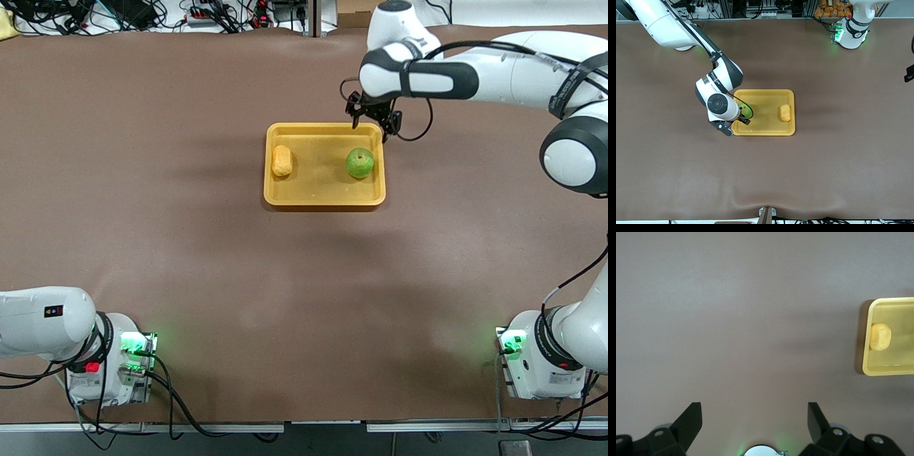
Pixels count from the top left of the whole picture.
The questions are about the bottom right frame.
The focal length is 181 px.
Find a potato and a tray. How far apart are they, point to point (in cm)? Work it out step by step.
Potato: at (880, 336), depth ≈ 57.2 cm
Tray: at (901, 344), depth ≈ 61.8 cm
Offset across the image ≈ 10.4 cm
Depth offset = 61.8 - 57.2 = 4.6 cm
Distance = √(offset across the image² + depth offset²) = √(10.4² + 4.6²) = 11.4 cm
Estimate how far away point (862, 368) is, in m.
0.620
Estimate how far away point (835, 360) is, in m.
0.630
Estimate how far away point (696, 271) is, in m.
0.556
